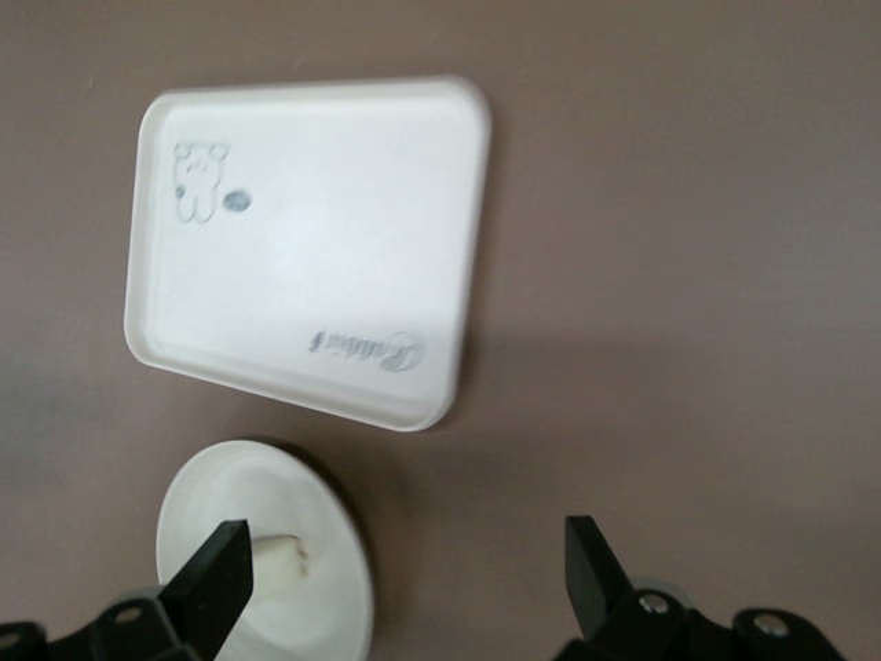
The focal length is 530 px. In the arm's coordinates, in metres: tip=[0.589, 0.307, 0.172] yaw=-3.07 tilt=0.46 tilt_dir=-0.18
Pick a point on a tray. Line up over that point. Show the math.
Tray: pixel (311, 248)
Spot straight below the gripper: (544, 431)
Offset right in the image ≈ -0.165 m
Offset up in the image ≈ 0.119 m
Image right, in the arm's axes = (cos(yaw), sin(yaw)) = (cos(-3.07), sin(-3.07)) = (-0.997, -0.072)
Image up, in the arm's axes = (-sin(yaw), cos(yaw)) = (0.072, -0.997)
Move = offset right * image right + offset up * image up = -0.165 * (-0.997, -0.072) + 0.119 * (0.072, -0.997) = (0.173, -0.107) m
New position = tip + move = (0.589, 0.307) + (0.173, -0.107) = (0.762, 0.200) m
Distance to move = sqrt(0.173^2 + (-0.107)^2) = 0.203 m
Lined up before the move (within 0.02 m)? 0.203 >= 0.02, so no
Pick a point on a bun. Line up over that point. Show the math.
Bun: pixel (284, 562)
Spot straight below the gripper: (544, 431)
Offset right in the image ≈ -0.183 m
Offset up in the image ≈ -0.104 m
Image right, in the arm's axes = (cos(yaw), sin(yaw)) = (cos(-3.07), sin(-3.07)) = (-0.997, -0.072)
Image up, in the arm's axes = (-sin(yaw), cos(yaw)) = (0.072, -0.997)
Move = offset right * image right + offset up * image up = -0.183 * (-0.997, -0.072) + (-0.104) * (0.072, -0.997) = (0.175, 0.117) m
New position = tip + move = (0.589, 0.307) + (0.175, 0.117) = (0.764, 0.424) m
Distance to move = sqrt(0.175^2 + 0.117^2) = 0.211 m
Lined up before the move (within 0.02 m)? 0.211 >= 0.02, so no
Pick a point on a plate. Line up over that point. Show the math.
Plate: pixel (227, 504)
Spot straight below the gripper: (544, 431)
Offset right in the image ≈ -0.250 m
Offset up in the image ≈ -0.075 m
Image right, in the arm's axes = (cos(yaw), sin(yaw)) = (cos(-3.07), sin(-3.07)) = (-0.997, -0.072)
Image up, in the arm's axes = (-sin(yaw), cos(yaw)) = (0.072, -0.997)
Move = offset right * image right + offset up * image up = -0.250 * (-0.997, -0.072) + (-0.075) * (0.072, -0.997) = (0.244, 0.093) m
New position = tip + move = (0.589, 0.307) + (0.244, 0.093) = (0.833, 0.400) m
Distance to move = sqrt(0.244^2 + 0.093^2) = 0.261 m
Lined up before the move (within 0.02 m)? 0.261 >= 0.02, so no
